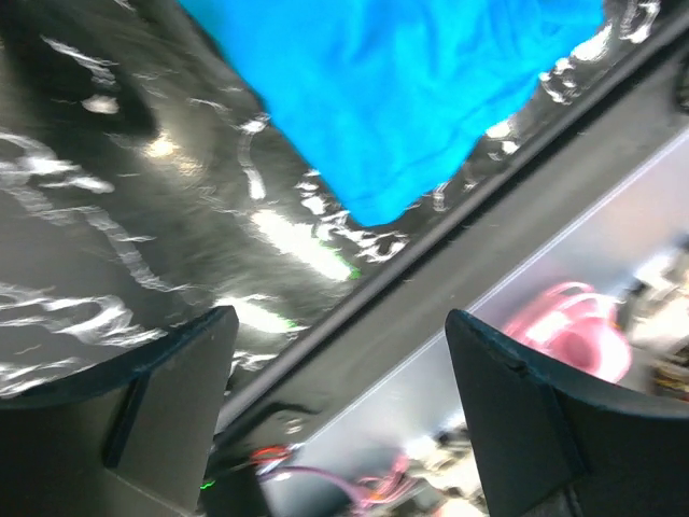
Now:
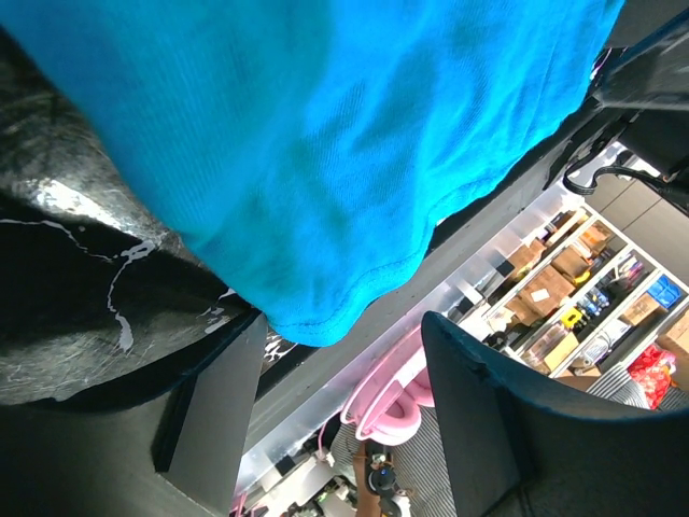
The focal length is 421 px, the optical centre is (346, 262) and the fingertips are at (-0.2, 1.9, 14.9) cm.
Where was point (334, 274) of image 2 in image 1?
[375, 157]
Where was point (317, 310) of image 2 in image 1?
[368, 183]
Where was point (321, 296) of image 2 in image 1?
[368, 172]
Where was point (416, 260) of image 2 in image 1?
[447, 156]
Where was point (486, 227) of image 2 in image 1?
[592, 169]
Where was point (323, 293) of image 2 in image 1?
[371, 172]
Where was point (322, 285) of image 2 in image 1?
[369, 165]
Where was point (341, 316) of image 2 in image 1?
[391, 194]
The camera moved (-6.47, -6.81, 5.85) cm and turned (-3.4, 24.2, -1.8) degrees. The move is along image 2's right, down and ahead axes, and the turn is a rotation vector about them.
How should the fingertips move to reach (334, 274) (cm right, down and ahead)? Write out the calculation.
Same point in image 1: (375, 157)
Lens distortion: small
Without the rotation = (375, 157) rotated by (3.4, -24.2, 1.8) degrees = (194, 120)
Shift in y = 120 - 274 = -154 px
Pixels from centre = 120 - 262 = -142 px
Depth = (focal length * move down - pixels from centre * move ahead) / shift = (421 * (-6.81) - (-142) * 5.85) / (-154) = (-2867.01 - (-830.7)) / (-154) = -2036.31 / (-154) = 13.2 cm
Right of the camera = (x - centre x) * depth / focal length = (334 - 346) * 13.2 / 421 = -0.4 cm
Down from the camera = (y - centre y) * depth / focal length = (274 - 262) * 13.2 / 421 = 0.4 cm
From the fingertips = (right, down, depth) - fingertips = (-0.4, 0.4, 13.2) - (-0.2, 1.9, 14.9) = (-0.2, -1.5, -1.7) cm
If I closed now, would that point be between the fingertips? no
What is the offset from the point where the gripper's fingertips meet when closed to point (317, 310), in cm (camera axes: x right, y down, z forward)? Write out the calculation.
Same point in image 1: (368, 183)
Lens distortion: small
Without the rotation = (368, 183) rotated by (3.4, -24.2, 1.8) degrees = (185, 148)
Shift in y = 148 - 310 = -162 px
Pixels from centre = 148 - 262 = -114 px
Depth = (focal length * move down - pixels from centre * move ahead) / shift = (421 * (-6.81) - (-114) * 5.85) / (-162) = (-2867.01 - (-666.9)) / (-162) = -2200.11 / (-162) = 13.6 cm
Right of the camera = (x - centre x) * depth / focal length = (317 - 346) * 13.6 / 421 = -0.9 cm
Down from the camera = (y - centre y) * depth / focal length = (310 - 262) * 13.6 / 421 = 1.6 cm
From the fingertips = (right, down, depth) - fingertips = (-0.9, 1.6, 13.6) - (-0.2, 1.9, 14.9) = (-0.7, -0.3, -1.3) cm
If I closed now, would that point be between the fingertips? maybe
